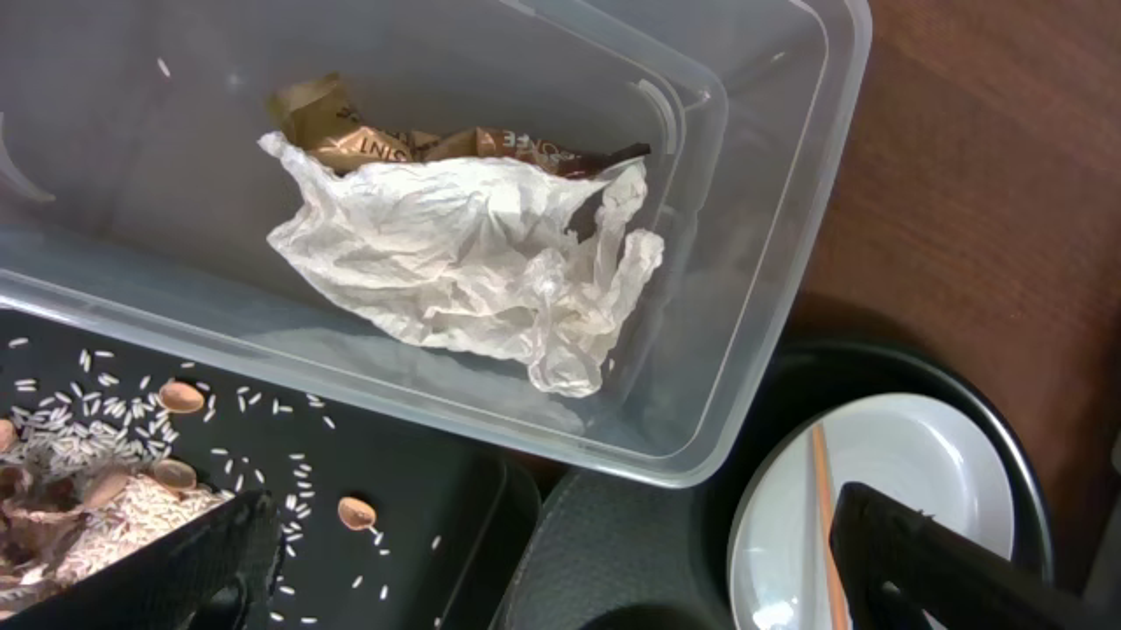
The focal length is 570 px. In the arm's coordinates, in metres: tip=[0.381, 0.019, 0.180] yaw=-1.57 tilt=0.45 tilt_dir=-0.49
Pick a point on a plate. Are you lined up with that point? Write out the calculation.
Plate: at (908, 447)
Going straight down, the gripper lands at: (478, 365)
Error right in the picture ≈ 0.257 m
Error up in the picture ≈ -0.058 m
Picture right, in the arm's axes = (cos(yaw), sin(yaw)) = (cos(-1.57), sin(-1.57)) = (0.001, -1.000)
Picture up, in the arm's axes = (-sin(yaw), cos(yaw)) = (1.000, 0.001)
Move = error right × picture right + error up × picture up = 0.257 × (0.001, -1.000) + (-0.058) × (1.000, 0.001) = (-0.058, -0.257) m
Goal = tip + move = (0.381, 0.019) + (-0.058, -0.257) = (0.323, -0.238) m
Distance to move = √((-0.058)² + (-0.257)²) = 0.263 m
Lined up (within 0.02 m)? 0.263 ≥ 0.02, so no
